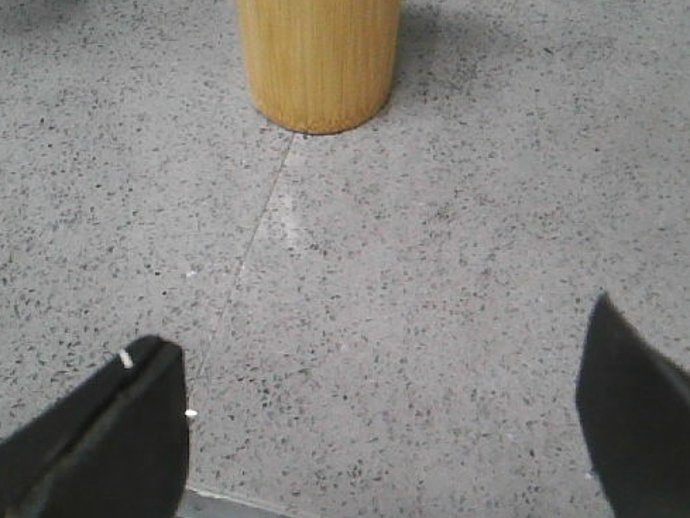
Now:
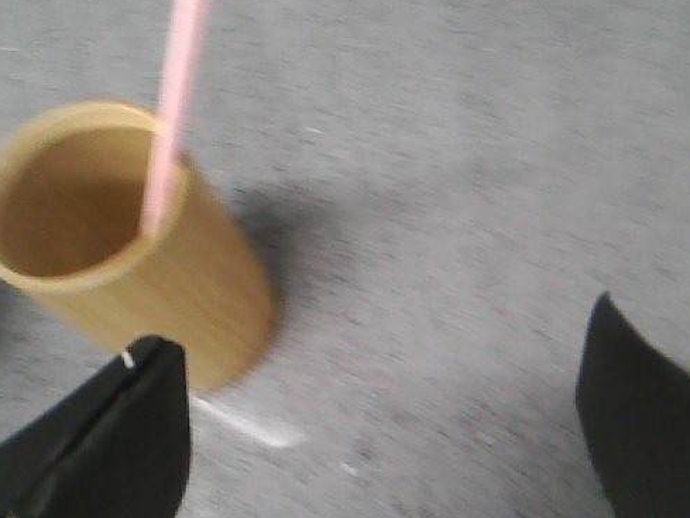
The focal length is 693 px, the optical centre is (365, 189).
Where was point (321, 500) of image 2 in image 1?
[400, 242]
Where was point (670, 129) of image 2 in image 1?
out of view
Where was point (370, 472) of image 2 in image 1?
[452, 234]
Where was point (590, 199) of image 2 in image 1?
out of view
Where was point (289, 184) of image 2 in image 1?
[428, 5]
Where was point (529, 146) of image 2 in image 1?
[661, 39]
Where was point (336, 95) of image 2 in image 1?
out of view
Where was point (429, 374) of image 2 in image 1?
[525, 179]
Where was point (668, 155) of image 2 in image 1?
out of view
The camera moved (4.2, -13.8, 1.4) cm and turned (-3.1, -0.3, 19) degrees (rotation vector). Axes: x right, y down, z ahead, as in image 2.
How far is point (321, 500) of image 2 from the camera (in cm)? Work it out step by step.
Match in image 1: (400, 242)
Lens distortion: small
With the camera's turn undone = (400, 242) rotated by (3.1, 0.3, -19) degrees = (413, 190)
Shift in y = 190 - 500 = -310 px
Pixels from centre = 190 - 189 = 1 px
Depth = (focal length * move down - pixels from centre * move ahead) / shift = (693 * (-13.8) - 1 * 1.4) / (-310) = (-9563.4 - 1.4) / (-310) = -9564.8 / (-310) = 30.9 cm
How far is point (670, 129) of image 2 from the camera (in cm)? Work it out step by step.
Match in image 1: out of view, so can't triangulate
Depth by eye: about 38.3 cm
